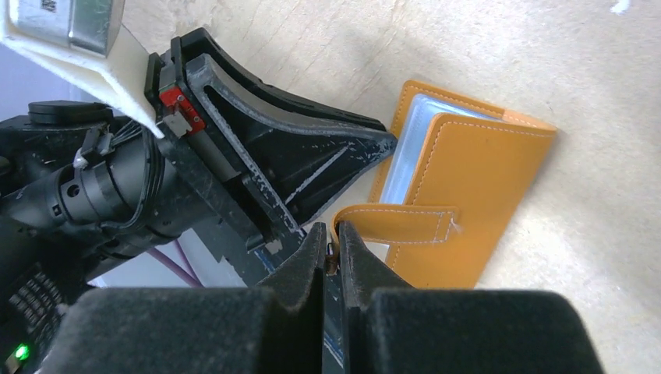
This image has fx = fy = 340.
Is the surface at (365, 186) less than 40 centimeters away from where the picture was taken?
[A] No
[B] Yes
B
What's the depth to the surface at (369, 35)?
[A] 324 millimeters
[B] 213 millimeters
B
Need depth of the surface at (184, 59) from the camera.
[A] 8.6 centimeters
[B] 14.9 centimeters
B
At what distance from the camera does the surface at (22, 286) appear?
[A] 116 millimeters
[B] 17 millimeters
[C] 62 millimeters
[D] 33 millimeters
A
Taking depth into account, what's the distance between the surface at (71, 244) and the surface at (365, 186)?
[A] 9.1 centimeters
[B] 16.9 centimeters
B
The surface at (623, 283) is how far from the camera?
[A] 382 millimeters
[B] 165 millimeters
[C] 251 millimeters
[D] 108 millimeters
B
